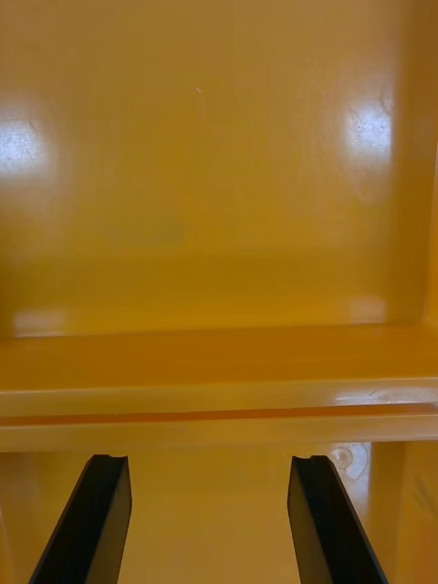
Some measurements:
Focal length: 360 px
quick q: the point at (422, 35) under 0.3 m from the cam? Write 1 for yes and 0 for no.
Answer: 1
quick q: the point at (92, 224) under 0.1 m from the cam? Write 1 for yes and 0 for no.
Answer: 0
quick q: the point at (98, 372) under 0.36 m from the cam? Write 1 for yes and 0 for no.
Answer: 1
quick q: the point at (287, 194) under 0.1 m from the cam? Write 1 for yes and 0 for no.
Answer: 0
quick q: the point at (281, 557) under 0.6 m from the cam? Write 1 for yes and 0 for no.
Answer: 1
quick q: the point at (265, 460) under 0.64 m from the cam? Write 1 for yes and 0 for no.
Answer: 1
